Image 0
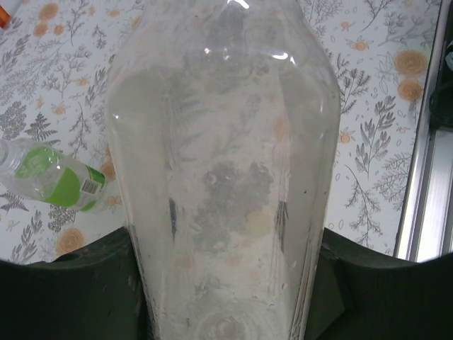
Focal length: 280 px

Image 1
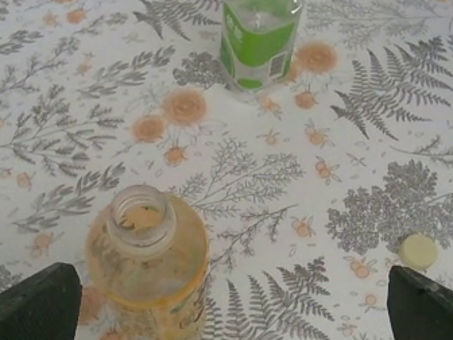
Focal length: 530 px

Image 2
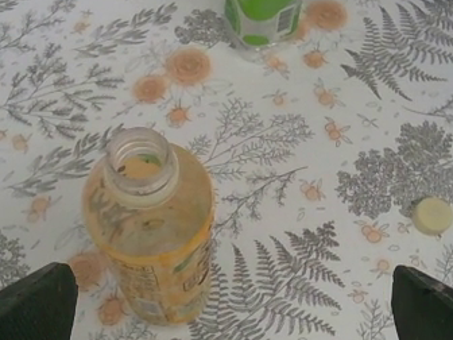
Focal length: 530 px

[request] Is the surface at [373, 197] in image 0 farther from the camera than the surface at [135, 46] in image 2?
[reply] No.
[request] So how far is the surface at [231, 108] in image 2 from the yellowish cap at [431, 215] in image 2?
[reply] About 19.0 centimetres.
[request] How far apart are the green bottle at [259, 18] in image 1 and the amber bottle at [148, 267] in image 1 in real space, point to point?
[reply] About 25.4 centimetres.
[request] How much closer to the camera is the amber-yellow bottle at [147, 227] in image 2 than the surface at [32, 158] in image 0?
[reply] 3.8 centimetres.
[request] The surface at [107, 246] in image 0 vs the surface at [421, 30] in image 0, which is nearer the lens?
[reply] The surface at [107, 246] in image 0.
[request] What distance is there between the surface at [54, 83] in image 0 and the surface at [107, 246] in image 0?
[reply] About 47.4 centimetres.
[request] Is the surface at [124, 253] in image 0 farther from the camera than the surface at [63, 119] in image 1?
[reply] No.
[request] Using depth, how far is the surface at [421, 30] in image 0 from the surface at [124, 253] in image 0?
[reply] About 46.2 centimetres.
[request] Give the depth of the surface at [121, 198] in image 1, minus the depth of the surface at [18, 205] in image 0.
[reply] -16.9 centimetres.
